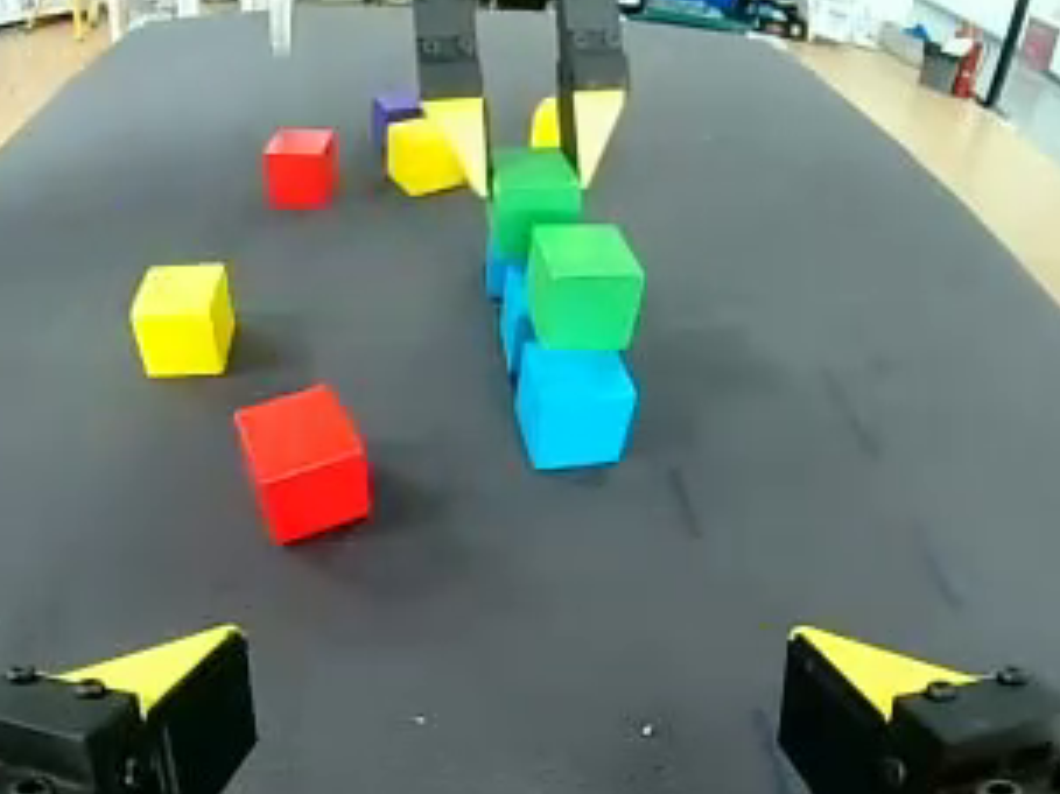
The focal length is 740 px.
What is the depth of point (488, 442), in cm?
24.4
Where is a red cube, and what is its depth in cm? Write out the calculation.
Location: (299, 438)
Edge pixels: (284, 395), (327, 525)
Span in pixels = sqrt((327 - 284)^2 + (525 - 395)^2) = 137 px
Physical span ≈ 3.9 cm
Distance = focal length * physical span / span in pixels = 740 * 3.9 / 137 = 21.1 cm
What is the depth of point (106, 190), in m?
0.350
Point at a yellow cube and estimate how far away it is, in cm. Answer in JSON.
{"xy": [183, 309], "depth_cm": 23.3}
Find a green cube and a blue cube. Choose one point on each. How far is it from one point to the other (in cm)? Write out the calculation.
Green cube: pixel (585, 281), depth ≈ 21.9 cm
Blue cube: pixel (571, 403), depth ≈ 22.4 cm
Gap across the image ≈ 3.7 cm
Depth gap = 22.4 - 21.9 = 0.5 cm
Total distance = sqrt(gap across the image^2 + depth gap^2) = sqrt(3.7^2 + 0.5^2) = 3.7 cm
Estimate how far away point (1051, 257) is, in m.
2.220
